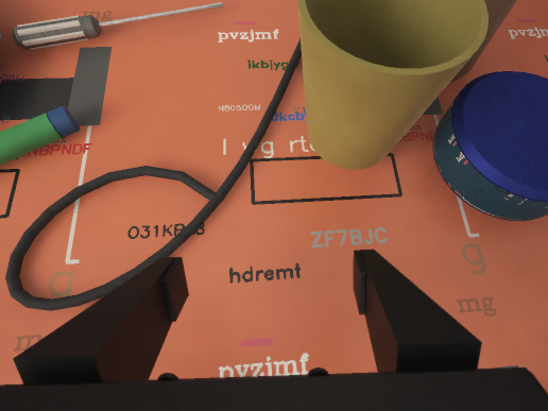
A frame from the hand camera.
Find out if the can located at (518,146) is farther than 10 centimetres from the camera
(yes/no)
yes

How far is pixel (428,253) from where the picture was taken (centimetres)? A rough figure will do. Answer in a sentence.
The range from the camera to pixel (428,253) is 19 centimetres.

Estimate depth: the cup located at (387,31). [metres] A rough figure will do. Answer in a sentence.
In this image, the depth of the cup located at (387,31) is roughly 0.19 metres.

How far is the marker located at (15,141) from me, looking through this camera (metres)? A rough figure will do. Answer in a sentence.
Along the camera's viewing axis, the marker located at (15,141) is 0.21 metres out.

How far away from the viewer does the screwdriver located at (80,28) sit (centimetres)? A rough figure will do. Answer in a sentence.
In camera coordinates, the screwdriver located at (80,28) has a depth of 24 centimetres.

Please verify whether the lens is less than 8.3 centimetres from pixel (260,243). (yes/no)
no

